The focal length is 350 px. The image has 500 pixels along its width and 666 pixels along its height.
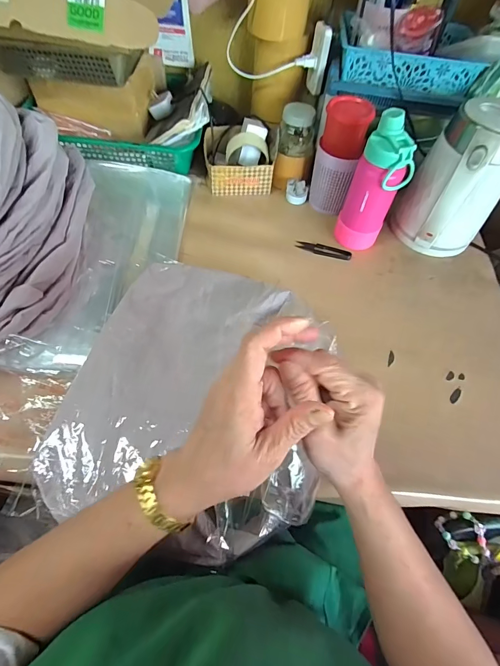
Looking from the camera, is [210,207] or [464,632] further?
[210,207]

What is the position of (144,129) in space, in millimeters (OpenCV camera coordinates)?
(-208, -402, 693)

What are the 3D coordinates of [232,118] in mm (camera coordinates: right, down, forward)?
(-37, -454, 743)

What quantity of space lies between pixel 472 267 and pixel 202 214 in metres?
0.51

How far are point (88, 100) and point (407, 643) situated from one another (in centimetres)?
88.1

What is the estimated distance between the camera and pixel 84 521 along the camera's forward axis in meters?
0.28

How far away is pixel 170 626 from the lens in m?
0.23

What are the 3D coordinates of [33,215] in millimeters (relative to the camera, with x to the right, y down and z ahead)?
(-284, -154, 460)

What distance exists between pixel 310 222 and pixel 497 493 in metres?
0.51

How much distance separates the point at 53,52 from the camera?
555 millimetres

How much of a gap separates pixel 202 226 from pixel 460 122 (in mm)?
439

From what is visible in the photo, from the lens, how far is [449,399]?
501mm

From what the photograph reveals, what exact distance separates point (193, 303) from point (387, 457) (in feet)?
1.11

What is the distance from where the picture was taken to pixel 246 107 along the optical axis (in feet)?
2.68

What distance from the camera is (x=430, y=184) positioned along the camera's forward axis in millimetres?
576

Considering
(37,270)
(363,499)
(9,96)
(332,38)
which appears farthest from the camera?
(9,96)

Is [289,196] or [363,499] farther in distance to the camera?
[289,196]

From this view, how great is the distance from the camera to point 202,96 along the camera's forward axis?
0.63m

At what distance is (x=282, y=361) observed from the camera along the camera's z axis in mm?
268

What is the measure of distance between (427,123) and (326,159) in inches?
12.70

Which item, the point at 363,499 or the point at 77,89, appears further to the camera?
the point at 77,89

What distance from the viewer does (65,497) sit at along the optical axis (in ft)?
1.27

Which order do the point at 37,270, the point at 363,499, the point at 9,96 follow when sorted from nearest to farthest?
the point at 363,499 < the point at 37,270 < the point at 9,96
